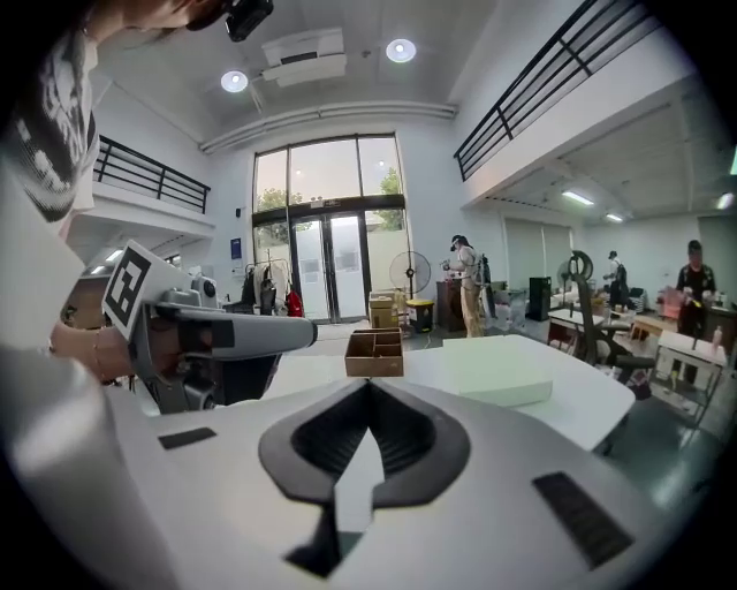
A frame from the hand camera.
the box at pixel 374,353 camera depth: 57 centimetres.
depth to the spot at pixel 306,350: 252 centimetres.
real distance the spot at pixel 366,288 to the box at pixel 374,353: 316 centimetres.
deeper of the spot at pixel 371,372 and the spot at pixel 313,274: The spot at pixel 313,274.
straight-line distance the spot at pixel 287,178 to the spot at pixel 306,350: 381 centimetres.
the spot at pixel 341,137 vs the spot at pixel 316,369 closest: The spot at pixel 316,369.
